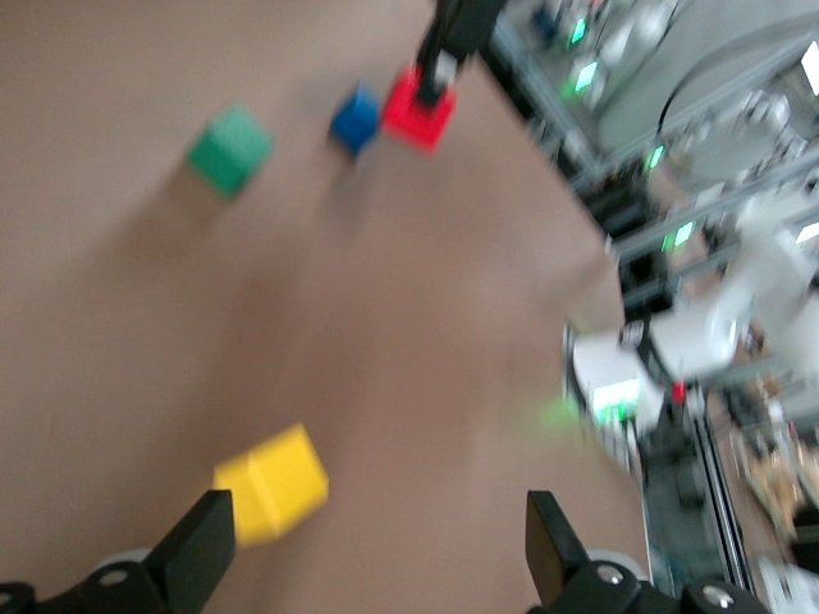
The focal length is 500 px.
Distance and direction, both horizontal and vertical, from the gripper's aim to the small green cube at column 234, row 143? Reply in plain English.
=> 6.0 in to the left and 7.5 in up to line up with the small green cube at column 234, row 143.
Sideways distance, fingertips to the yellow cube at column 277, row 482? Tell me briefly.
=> Should be 3.3 in to the left.
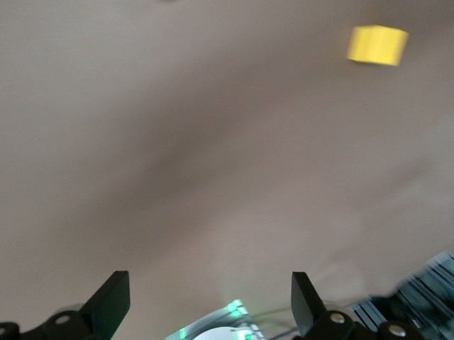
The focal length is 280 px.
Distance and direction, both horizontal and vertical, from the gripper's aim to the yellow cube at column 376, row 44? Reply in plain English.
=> 9.4 in to the right and 9.4 in up to line up with the yellow cube at column 376, row 44.
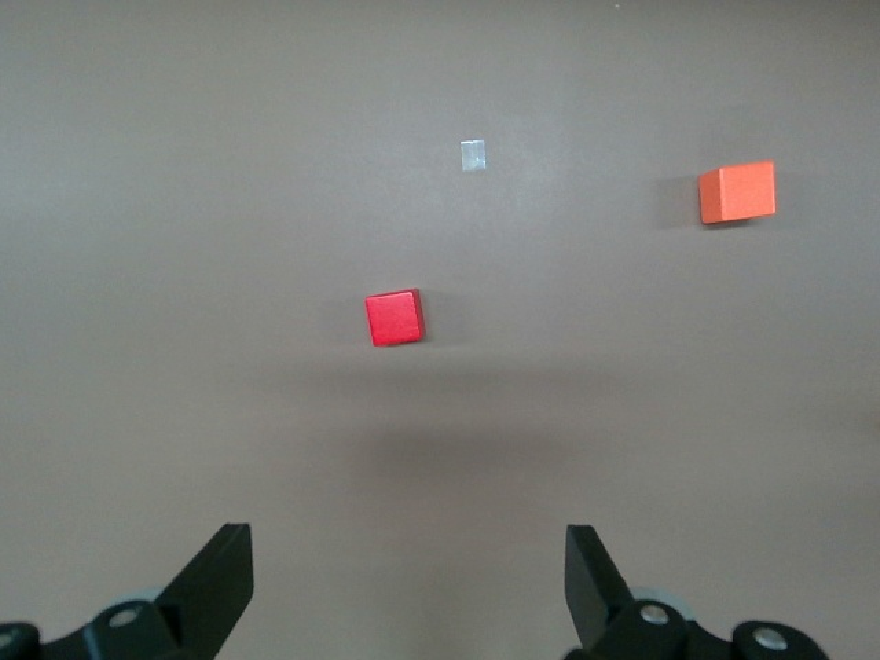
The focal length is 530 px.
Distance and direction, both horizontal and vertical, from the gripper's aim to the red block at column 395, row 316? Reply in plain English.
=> 1.5 in to the left and 1.9 in up to line up with the red block at column 395, row 316.
